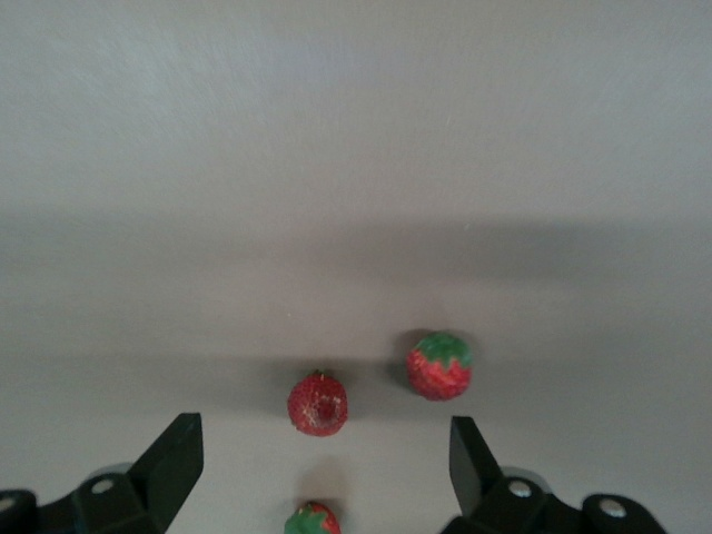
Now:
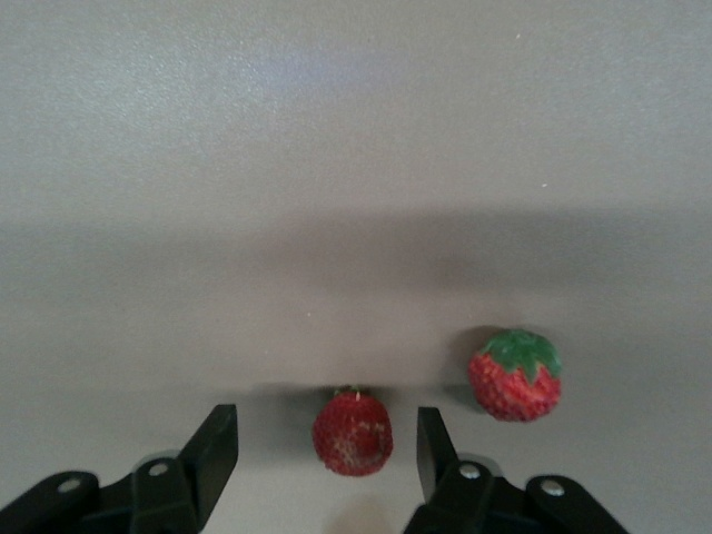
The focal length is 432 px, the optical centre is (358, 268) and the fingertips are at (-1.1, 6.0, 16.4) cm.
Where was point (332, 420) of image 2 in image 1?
[302, 394]
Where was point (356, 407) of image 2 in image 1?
[320, 385]
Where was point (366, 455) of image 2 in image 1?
[325, 418]
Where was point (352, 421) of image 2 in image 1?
[316, 394]
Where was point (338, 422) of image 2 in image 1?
[306, 395]
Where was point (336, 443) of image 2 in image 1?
[304, 410]
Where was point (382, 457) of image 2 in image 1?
[337, 422]
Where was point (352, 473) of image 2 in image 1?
[315, 433]
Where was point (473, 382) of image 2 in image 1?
[407, 369]
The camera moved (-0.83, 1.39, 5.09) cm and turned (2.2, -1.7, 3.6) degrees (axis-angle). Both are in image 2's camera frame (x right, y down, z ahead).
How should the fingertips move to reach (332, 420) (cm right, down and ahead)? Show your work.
In image 1: (302, 394)
Lens distortion: small, but the shift is too small to rely on once the turn is undone
Estimated depth ~ 15.9 cm
Right of the camera = (x - centre x) * depth / focal length = (332 - 358) * 15.9 / 432 = -1.0 cm
Down from the camera = (y - centre y) * depth / focal length = (420 - 268) * 15.9 / 432 = 5.6 cm
From the fingertips = (right, down, depth) - fingertips = (-1.0, 5.6, 15.9) - (-1.1, 6.0, 16.4) = (0.1, -0.4, -0.5) cm
Is that point where the fingertips would close? yes
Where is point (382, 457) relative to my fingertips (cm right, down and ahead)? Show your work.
In image 1: (337, 422)
Lens distortion: small
Without the rotation = (337, 422) rotated by (-2.2, 1.7, -3.6) degrees = (360, 441)
Shift in x = 360 - 382 = -22 px
Pixels from centre = 360 - 358 = 2 px
Depth = (focal length * move right - pixels from centre * move ahead) / shift = (432 * (-0.83) - 2 * 5.09) / (-22) = (-358.56 - 10.18) / (-22) = -368.74 / (-22) = 16.8 cm
Right of the camera = (x - centre x) * depth / focal length = (382 - 358) * 16.8 / 432 = 0.9 cm
Down from the camera = (y - centre y) * depth / focal length = (457 - 268) * 16.8 / 432 = 7.4 cm
From the fingertips = (right, down, depth) - fingertips = (0.9, 7.4, 16.8) - (-1.1, 6.0, 16.4) = (2.0, 1.4, 0.4) cm
Is that point where the fingertips would close? maybe
